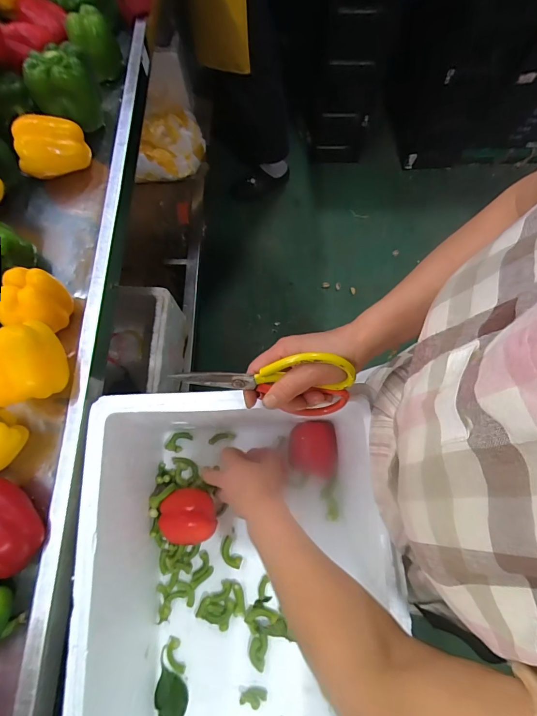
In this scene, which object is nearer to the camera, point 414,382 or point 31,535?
point 414,382

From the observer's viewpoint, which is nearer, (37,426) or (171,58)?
(37,426)

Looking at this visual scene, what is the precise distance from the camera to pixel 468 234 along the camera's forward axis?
1.168 ft

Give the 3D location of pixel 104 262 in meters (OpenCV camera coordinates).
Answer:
(-0.220, -0.128, 0.482)

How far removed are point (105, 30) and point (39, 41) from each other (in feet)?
0.317

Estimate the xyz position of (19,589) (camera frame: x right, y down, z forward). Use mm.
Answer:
(-276, 257, 398)

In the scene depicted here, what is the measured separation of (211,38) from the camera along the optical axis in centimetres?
92.9

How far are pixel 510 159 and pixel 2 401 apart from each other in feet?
5.884

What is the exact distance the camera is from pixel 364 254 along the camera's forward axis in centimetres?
136.8

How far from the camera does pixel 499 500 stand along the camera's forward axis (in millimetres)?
160

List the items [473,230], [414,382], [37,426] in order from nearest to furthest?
[414,382] < [473,230] < [37,426]

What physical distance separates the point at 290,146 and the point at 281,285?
515 mm

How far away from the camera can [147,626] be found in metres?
0.547

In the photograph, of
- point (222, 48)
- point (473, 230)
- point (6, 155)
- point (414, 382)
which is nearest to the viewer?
point (414, 382)

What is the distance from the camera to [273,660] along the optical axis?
1.834ft

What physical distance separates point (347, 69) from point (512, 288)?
1.267 m

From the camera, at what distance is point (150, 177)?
3.569 feet

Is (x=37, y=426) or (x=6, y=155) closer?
(x=37, y=426)

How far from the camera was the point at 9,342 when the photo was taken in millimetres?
387

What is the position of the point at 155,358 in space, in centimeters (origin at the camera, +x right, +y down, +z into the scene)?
(-25.5, 0.1, 81.1)

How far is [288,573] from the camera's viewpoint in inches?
13.93

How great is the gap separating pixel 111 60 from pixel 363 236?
3.352 ft

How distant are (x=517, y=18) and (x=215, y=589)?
1570 millimetres
